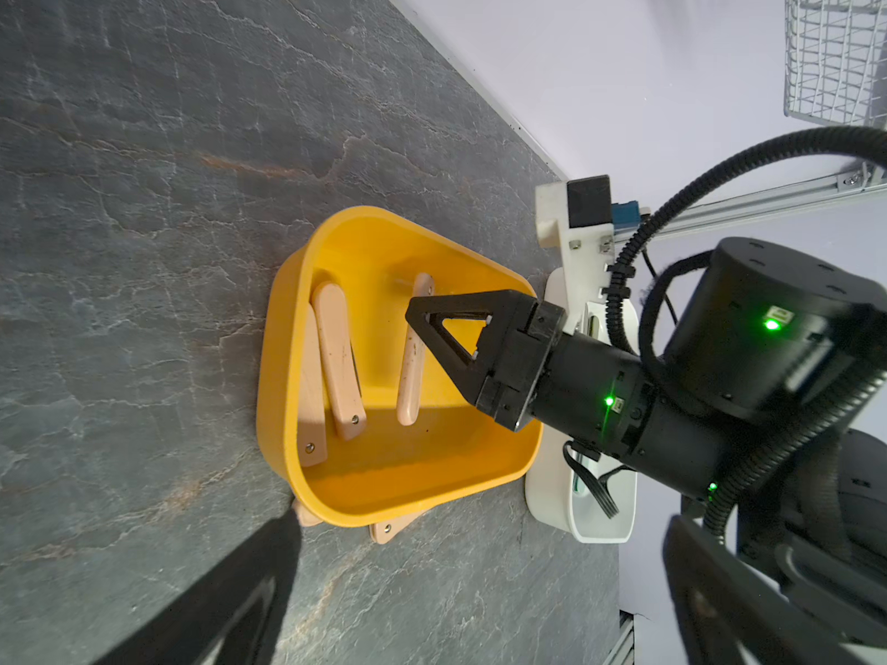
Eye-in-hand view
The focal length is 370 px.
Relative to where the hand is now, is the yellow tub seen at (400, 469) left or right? left
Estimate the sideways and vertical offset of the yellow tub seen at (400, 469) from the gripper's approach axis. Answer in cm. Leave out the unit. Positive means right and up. (-5.0, -12.1)
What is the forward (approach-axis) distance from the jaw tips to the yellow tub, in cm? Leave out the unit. 13.7
